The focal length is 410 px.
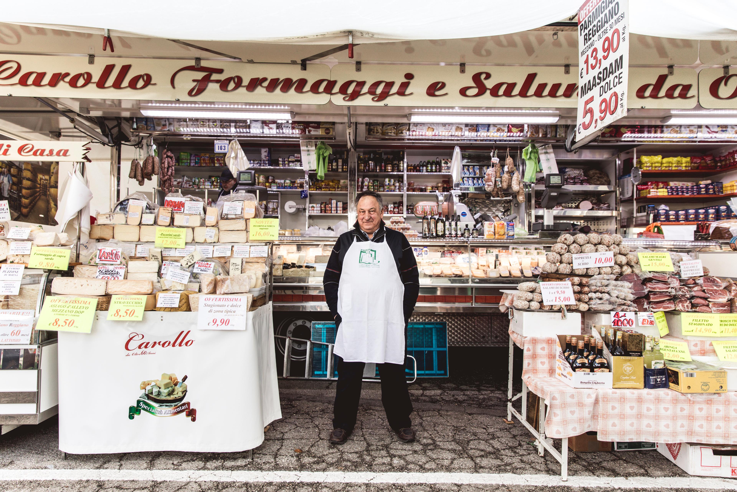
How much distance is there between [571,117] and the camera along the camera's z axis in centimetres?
468

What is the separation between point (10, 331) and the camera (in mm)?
2633

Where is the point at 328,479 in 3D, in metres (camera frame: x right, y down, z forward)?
(-0.24, 1.37, 2.43)

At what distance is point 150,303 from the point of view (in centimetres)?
265

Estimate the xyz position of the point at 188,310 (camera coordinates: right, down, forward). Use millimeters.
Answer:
(-1179, 425, 2703)

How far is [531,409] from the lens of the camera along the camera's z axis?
3.05 metres

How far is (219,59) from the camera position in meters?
3.62

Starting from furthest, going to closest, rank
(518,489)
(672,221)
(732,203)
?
1. (672,221)
2. (732,203)
3. (518,489)

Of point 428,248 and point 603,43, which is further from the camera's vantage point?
point 428,248

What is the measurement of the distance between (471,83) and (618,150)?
5531mm

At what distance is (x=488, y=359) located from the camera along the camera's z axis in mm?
5148

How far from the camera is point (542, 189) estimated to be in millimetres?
7707

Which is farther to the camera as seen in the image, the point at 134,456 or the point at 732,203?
the point at 732,203

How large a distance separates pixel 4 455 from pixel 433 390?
330 centimetres

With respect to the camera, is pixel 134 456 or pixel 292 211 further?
pixel 292 211

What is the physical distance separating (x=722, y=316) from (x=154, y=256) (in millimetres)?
3989

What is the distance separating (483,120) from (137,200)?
11.3 feet

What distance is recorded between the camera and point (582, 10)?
274cm

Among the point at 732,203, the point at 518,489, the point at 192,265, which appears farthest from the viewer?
the point at 732,203

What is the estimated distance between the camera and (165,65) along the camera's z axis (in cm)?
359

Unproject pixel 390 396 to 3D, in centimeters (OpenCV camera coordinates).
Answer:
(16, 109, 299)

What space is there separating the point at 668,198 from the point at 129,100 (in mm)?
8498

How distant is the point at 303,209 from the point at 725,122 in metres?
6.28
